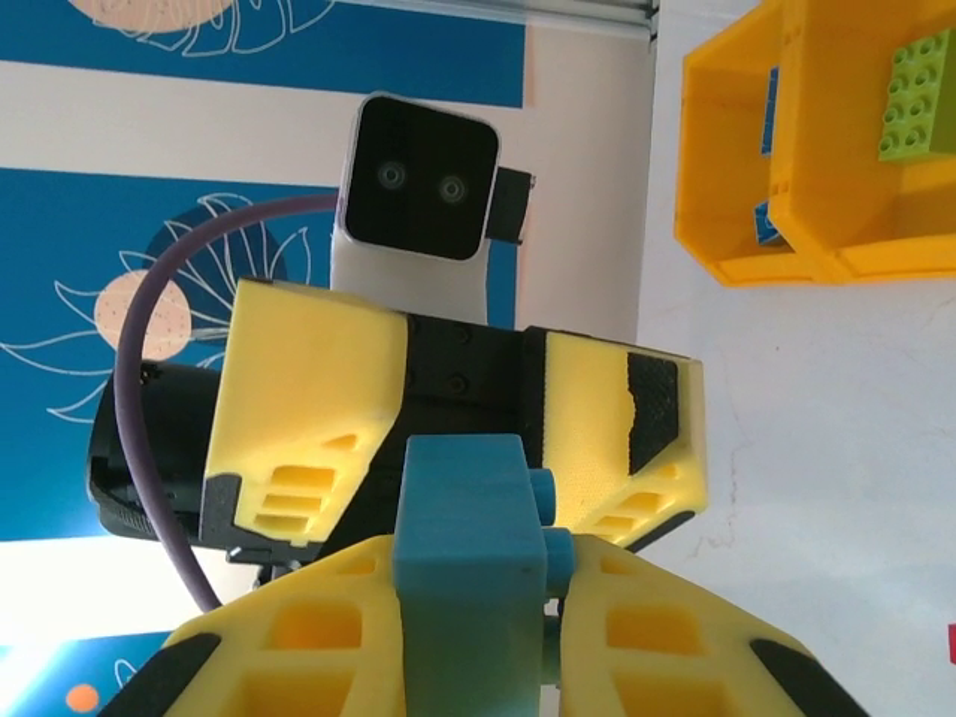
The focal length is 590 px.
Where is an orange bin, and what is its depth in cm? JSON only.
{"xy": [861, 217], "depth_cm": 35.2}
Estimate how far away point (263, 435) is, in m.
0.090
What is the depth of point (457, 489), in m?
0.085
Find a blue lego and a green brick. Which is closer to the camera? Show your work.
Blue lego: at (475, 560), depth ~ 6.9 cm
Green brick: at (920, 105), depth ~ 32.2 cm
Depths: 6.9 < 32.2
Answer: blue lego
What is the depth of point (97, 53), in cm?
61.3
